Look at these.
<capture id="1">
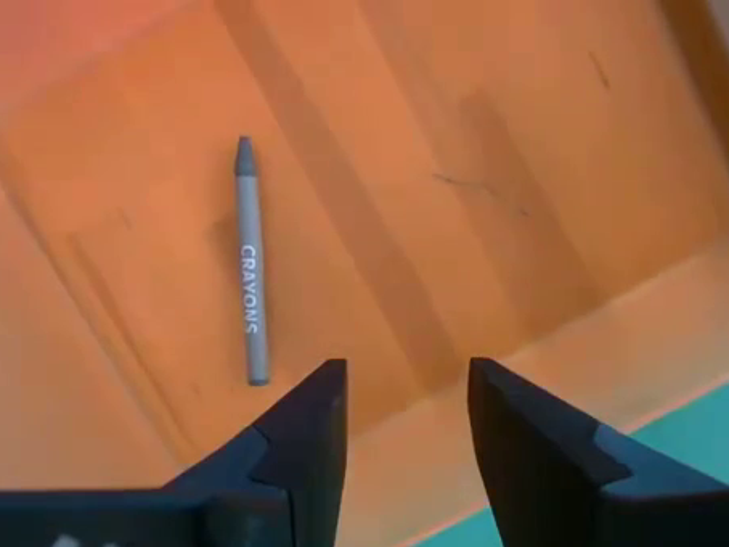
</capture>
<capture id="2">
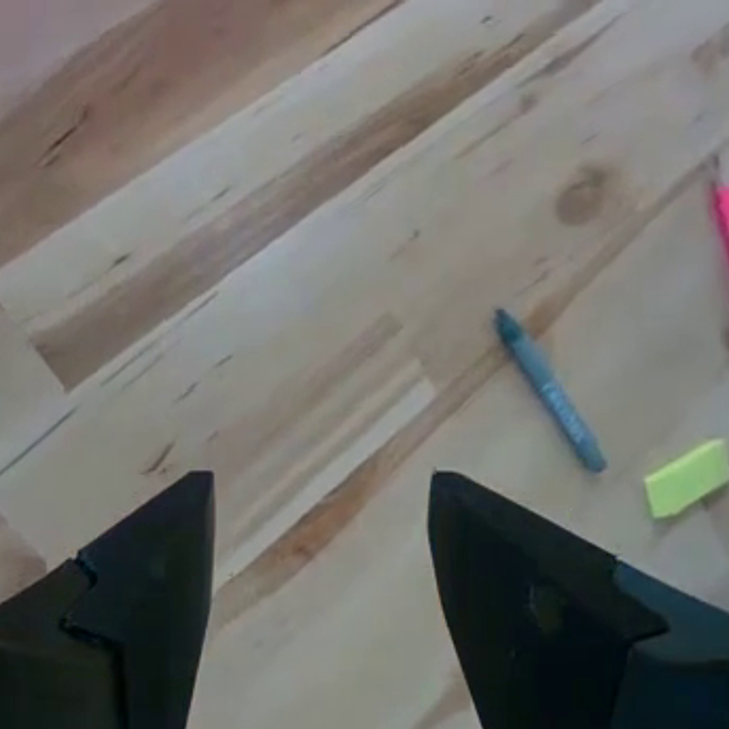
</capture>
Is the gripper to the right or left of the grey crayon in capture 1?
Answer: right
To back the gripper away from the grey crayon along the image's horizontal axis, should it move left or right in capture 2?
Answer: left
